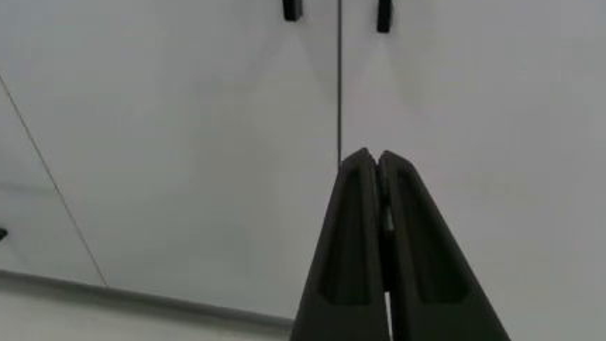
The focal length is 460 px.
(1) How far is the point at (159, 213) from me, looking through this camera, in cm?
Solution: 62.7 cm
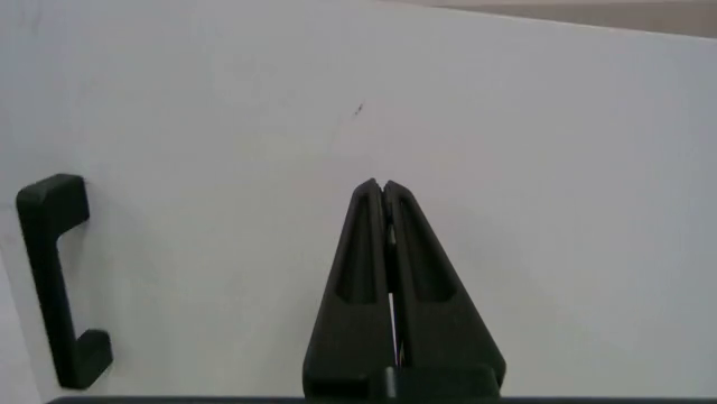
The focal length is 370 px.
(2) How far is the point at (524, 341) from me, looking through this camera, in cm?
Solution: 25.3 cm
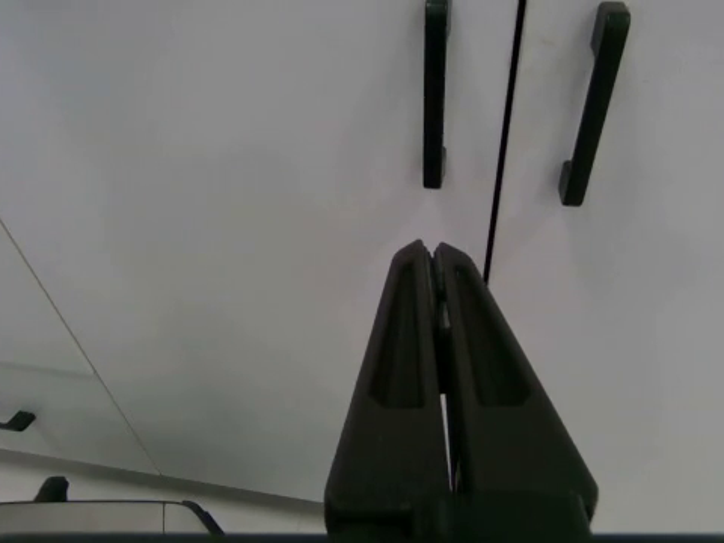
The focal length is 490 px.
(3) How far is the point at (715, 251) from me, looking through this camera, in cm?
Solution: 26.4 cm
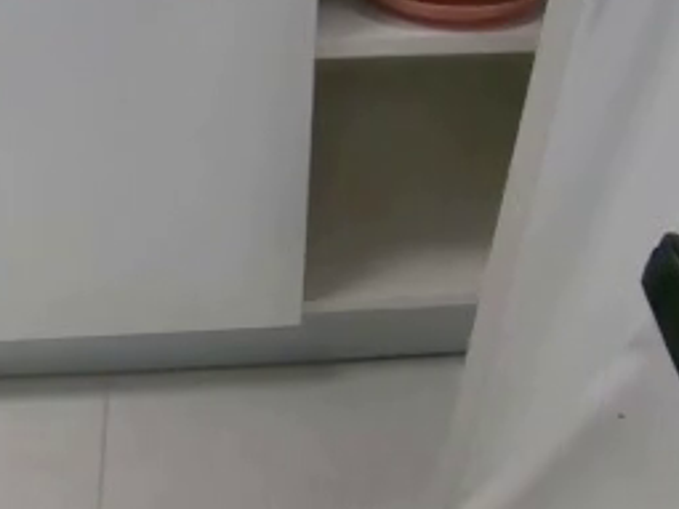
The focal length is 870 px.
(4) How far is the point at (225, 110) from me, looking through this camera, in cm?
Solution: 73.8 cm
